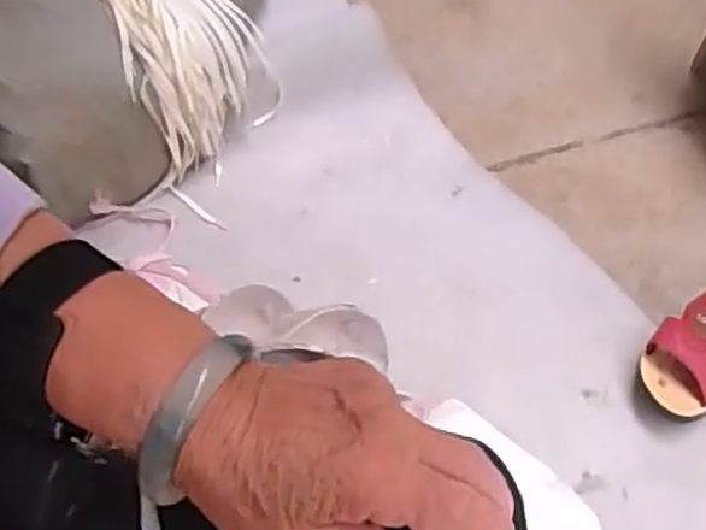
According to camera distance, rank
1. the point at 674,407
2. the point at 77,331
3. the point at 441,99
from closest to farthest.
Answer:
the point at 77,331, the point at 674,407, the point at 441,99

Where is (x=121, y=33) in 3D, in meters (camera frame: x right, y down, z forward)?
(-0.268, -0.268, 0.939)

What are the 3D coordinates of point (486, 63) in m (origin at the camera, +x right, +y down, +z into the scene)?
(0.193, -0.293, 1.177)

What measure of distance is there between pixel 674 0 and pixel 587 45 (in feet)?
0.590

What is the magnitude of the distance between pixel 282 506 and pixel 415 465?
4.7 cm

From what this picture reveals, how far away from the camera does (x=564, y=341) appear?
0.850 metres

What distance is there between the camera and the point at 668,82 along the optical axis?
109.6 cm

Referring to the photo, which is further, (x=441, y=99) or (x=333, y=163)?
(x=441, y=99)

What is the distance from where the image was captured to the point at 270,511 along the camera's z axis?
10.77 inches

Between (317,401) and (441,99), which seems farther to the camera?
(441,99)

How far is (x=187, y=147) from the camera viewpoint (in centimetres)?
101.2

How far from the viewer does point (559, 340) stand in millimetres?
850

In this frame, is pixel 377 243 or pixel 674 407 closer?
pixel 674 407

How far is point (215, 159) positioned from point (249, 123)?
73 millimetres

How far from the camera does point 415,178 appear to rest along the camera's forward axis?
1000 millimetres

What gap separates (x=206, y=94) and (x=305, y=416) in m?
0.758

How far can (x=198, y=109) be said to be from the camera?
0.985 meters

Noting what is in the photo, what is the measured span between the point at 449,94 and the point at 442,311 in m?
0.418

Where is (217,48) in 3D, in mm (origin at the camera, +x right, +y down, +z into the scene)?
(-165, -264, 989)

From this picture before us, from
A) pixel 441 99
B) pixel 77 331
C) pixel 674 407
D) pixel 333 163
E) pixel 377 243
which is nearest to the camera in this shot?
pixel 77 331

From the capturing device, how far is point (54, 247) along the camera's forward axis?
0.301 meters

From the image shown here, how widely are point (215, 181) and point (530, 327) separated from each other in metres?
0.438

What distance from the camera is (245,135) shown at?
108.1cm
